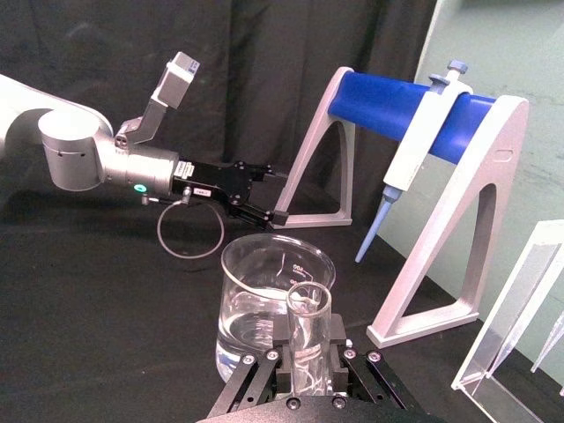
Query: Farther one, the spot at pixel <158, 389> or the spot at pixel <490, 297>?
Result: The spot at pixel <490, 297>.
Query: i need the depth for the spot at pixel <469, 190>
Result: About 32.5 cm.
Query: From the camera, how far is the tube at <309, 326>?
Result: About 12.8 cm.
